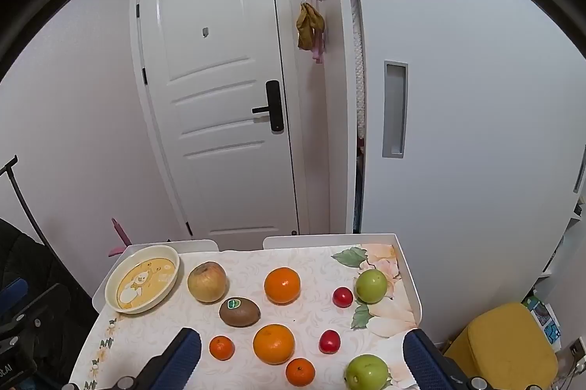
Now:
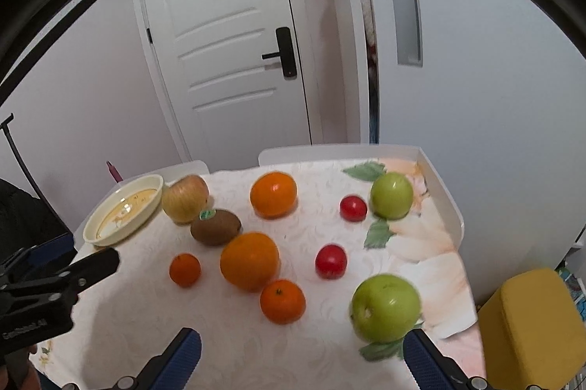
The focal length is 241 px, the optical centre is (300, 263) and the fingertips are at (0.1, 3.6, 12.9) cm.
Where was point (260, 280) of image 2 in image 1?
[283, 358]
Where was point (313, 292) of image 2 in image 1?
[319, 363]
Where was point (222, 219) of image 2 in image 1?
[246, 308]
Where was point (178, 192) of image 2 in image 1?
[203, 279]
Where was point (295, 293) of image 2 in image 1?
[309, 367]
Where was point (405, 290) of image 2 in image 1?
[378, 366]
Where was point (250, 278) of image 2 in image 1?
[276, 357]
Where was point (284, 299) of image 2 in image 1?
[303, 372]
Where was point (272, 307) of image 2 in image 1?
[294, 377]
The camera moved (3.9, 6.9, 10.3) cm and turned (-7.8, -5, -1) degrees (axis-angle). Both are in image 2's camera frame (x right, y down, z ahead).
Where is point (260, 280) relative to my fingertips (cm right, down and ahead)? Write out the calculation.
In image 1: (283, 358)
Lens distortion: small
Without the rotation = (283, 358) rotated by (7.8, 5, 1) degrees = (303, 321)
Shift in x = 303 − 260 = 43 px
Pixels from centre = 303 − 300 = 3 px
Depth = (focal length × move right − pixels from centre × move ahead) / shift = (241 × 3.9 − 3 × 10.3) / 43 = (939.9 − 30.9) / 43 = 909 / 43 = 21.1 cm
Right of the camera = (x − centre x) × depth / focal length = (260 − 300) × 21.1 / 241 = -3.5 cm
Down from the camera = (y − centre y) × depth / focal length = (280 − 263) × 21.1 / 241 = 1.5 cm
From the fingertips = (right, down, depth) − fingertips = (-3.5, 1.5, 21.1) − (0.1, 3.6, 12.9) = (-3.6, -2.1, 8.2) cm
Would the fingertips close on that exact spot? no
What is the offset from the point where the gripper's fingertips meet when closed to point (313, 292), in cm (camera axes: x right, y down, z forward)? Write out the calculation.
In image 1: (319, 363)
Lens distortion: too large to triangulate
Depth by eye ≈ 22.1 cm
Right of the camera = (x − centre x) × depth / focal length = (313 − 300) × 22.1 / 241 = 1.2 cm
Down from the camera = (y − centre y) × depth / focal length = (292 − 263) × 22.1 / 241 = 2.7 cm
From the fingertips = (right, down, depth) − fingertips = (1.2, 2.7, 22.1) − (0.1, 3.6, 12.9) = (1.1, -0.9, 9.2) cm
Would the fingertips close on that exact spot? no
